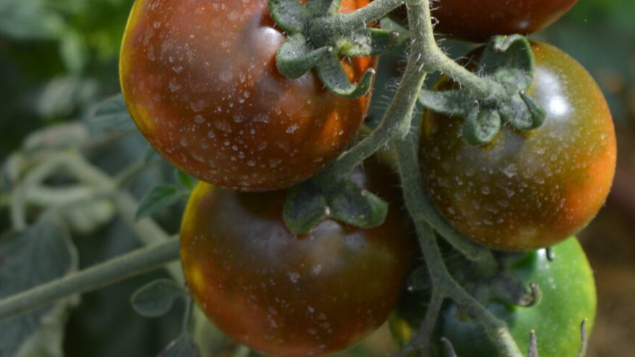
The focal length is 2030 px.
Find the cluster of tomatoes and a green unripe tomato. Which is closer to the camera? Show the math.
Cluster of tomatoes: at (472, 186), depth ≈ 28.1 cm
Green unripe tomato: at (523, 322), depth ≈ 31.1 cm
Depths: 28.1 < 31.1
Closer to the camera: cluster of tomatoes
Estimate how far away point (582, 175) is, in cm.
28.5
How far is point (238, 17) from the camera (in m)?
0.270
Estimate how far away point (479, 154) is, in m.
0.279
